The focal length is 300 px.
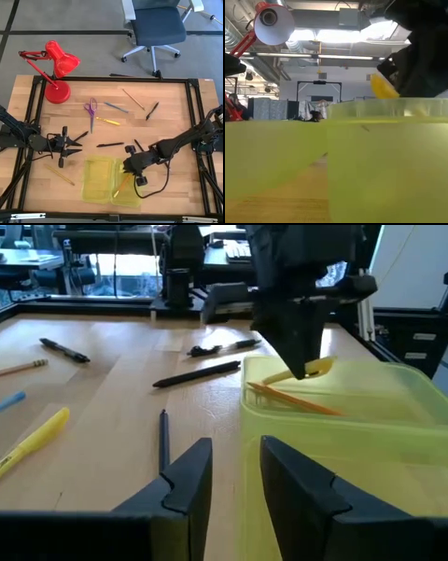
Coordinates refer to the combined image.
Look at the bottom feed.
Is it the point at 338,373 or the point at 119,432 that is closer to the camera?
the point at 119,432

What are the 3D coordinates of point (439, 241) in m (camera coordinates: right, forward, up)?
(1.580, 2.364, 1.109)

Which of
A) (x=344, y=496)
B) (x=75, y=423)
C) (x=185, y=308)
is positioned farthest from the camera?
(x=185, y=308)

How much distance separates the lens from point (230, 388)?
16.07 inches

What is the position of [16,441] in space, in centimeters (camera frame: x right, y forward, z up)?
(-21.0, 28.6, -4.9)

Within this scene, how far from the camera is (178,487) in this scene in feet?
0.216

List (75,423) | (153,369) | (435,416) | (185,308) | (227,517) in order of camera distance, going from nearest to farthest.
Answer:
(227,517) → (75,423) → (435,416) → (153,369) → (185,308)

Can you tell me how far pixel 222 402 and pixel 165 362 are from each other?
0.463 ft

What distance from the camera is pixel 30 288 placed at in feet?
8.205

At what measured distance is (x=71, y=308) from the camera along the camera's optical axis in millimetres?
664

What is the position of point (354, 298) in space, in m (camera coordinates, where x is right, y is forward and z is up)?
(0.142, 0.344, 0.104)

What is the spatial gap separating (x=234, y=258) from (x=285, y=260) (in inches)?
27.59

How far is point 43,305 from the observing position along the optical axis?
66.0cm

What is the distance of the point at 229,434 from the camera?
0.322m

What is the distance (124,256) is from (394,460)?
0.965 metres

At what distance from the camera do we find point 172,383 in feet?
1.324

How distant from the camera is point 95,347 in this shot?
1.655ft

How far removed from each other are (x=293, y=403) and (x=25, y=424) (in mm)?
306

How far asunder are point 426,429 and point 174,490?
309 mm

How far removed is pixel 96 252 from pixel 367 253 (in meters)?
0.803

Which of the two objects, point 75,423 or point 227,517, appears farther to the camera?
point 75,423

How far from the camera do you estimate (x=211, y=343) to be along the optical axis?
547mm

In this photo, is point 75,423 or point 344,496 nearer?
point 344,496
